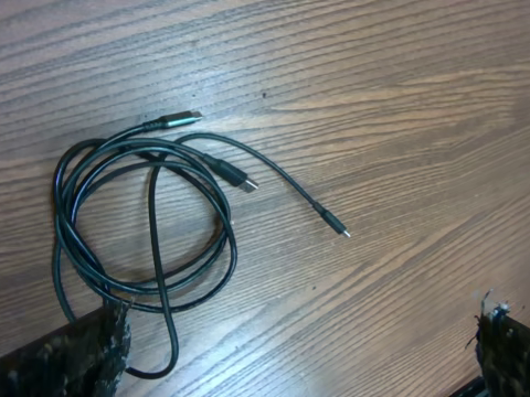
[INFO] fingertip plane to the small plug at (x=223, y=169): 19.1 centimeters
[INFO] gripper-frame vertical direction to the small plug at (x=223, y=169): down
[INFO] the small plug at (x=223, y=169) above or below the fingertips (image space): above
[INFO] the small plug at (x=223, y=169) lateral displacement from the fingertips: left 6.7 centimeters
